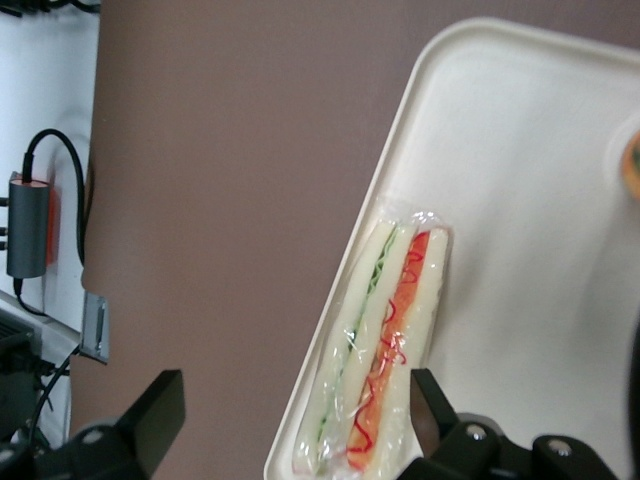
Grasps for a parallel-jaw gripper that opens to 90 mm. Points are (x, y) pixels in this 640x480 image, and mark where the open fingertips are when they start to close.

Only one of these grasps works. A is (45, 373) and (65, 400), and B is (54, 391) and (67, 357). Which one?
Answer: A

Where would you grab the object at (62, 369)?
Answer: [[48, 367], [69, 390]]

